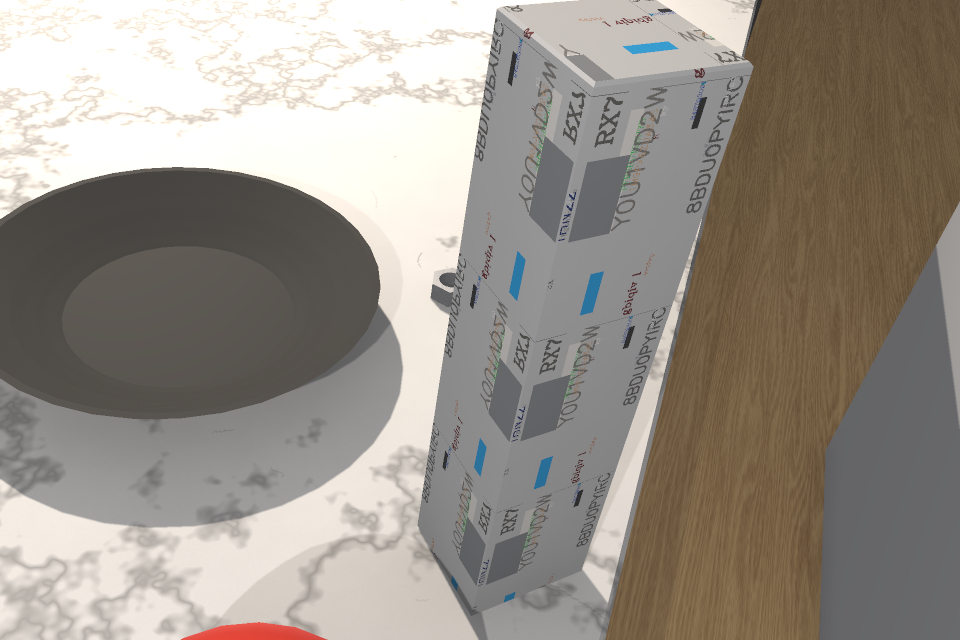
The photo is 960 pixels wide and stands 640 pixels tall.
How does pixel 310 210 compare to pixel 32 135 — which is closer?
pixel 310 210

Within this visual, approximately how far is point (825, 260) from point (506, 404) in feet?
5.19

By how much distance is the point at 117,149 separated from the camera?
1.585 feet

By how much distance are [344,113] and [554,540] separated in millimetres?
324

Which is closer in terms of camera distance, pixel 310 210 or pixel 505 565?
pixel 505 565

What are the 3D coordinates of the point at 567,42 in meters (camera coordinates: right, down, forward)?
(0.018, -0.058, 0.201)

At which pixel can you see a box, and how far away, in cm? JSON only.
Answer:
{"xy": [566, 276], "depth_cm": 22.0}

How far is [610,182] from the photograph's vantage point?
208 mm

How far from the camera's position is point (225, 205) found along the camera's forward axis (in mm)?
433

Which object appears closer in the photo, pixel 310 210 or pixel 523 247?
pixel 523 247

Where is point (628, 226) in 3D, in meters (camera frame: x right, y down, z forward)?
(0.034, -0.022, 0.220)

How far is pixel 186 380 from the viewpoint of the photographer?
14.19 inches

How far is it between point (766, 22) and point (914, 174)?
2.537 feet

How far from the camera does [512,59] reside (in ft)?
0.69

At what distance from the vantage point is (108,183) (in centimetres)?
42.1

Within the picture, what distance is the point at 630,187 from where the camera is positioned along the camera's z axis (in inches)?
8.34

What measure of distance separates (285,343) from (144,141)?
0.18 m

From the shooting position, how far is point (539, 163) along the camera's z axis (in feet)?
0.69
